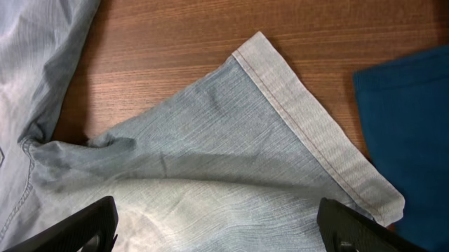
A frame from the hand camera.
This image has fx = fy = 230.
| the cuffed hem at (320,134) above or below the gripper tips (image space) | Above. |
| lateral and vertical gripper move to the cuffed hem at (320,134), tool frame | Right by 3.5 inches, down by 0.9 inches. |
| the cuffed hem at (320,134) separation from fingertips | 5.8 inches. |
